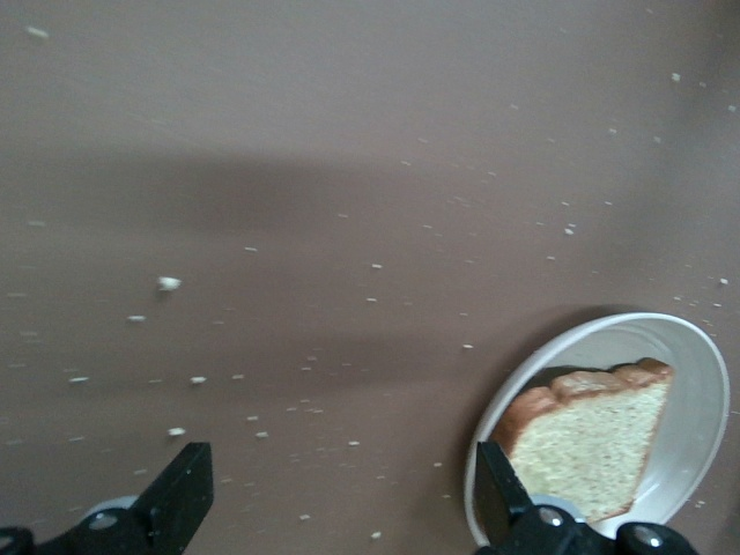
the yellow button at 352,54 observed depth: Yellow button not found
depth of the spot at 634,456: 33 cm
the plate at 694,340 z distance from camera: 31 cm
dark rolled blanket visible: No
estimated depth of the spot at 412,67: 21 cm
